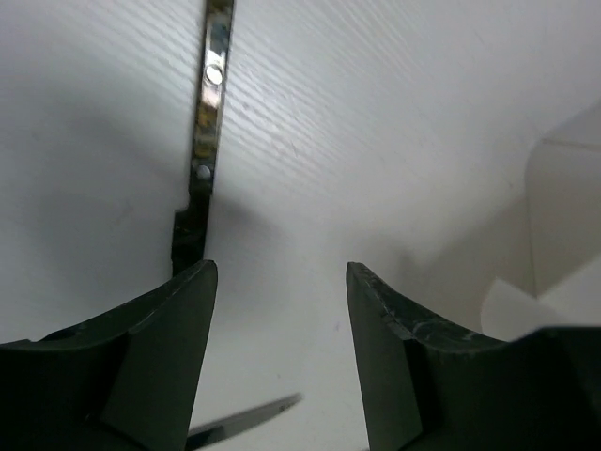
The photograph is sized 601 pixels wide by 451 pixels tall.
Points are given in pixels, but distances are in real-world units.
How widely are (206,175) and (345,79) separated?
0.091 meters

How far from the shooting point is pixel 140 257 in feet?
0.632

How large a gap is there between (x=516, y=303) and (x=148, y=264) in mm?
187

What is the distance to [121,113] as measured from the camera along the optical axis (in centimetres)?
16.8

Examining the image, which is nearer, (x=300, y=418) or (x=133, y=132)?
(x=133, y=132)

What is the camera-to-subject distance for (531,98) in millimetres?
249

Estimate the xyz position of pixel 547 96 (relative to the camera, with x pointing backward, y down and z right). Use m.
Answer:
(-0.254, -0.093, 0.178)

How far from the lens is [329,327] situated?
253mm

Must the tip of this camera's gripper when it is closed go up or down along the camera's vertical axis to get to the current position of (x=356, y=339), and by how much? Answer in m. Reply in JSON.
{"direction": "down", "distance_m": 0.022}

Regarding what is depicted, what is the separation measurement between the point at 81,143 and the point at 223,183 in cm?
6.8

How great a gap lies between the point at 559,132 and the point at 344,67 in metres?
0.180

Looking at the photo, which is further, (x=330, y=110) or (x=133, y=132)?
(x=330, y=110)

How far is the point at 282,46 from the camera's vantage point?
182mm

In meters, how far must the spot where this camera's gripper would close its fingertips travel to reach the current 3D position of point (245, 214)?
0.064

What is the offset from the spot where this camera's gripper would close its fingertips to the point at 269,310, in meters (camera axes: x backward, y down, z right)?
(-0.082, 0.034, -0.010)

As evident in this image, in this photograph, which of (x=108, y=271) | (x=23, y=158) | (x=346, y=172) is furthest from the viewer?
(x=346, y=172)

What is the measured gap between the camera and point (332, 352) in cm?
26.2

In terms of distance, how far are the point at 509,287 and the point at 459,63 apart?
135 mm

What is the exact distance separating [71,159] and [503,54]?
25.4 centimetres

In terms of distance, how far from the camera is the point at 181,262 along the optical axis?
0.199 metres

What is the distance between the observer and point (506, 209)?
0.276m

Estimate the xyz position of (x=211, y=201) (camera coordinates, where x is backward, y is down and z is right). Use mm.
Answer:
(-196, -15, -43)

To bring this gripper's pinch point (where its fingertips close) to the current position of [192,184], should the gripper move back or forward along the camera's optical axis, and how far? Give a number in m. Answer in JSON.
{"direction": "forward", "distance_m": 0.037}

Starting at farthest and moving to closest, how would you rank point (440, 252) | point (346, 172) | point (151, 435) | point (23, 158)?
point (440, 252), point (346, 172), point (23, 158), point (151, 435)

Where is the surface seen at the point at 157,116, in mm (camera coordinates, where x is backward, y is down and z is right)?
(-173, -53, -64)

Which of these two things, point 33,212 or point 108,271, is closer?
point 33,212

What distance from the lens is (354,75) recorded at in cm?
20.0
